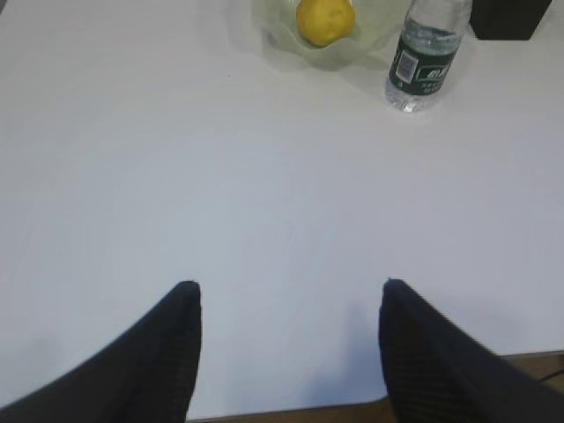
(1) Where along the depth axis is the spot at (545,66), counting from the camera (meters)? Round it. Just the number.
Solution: 0.56
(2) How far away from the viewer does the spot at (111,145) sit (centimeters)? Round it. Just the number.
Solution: 46
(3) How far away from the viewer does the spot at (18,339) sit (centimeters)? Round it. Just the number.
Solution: 34
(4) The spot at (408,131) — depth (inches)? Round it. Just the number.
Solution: 19
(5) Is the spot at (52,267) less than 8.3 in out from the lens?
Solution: No
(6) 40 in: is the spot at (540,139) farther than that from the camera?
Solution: No
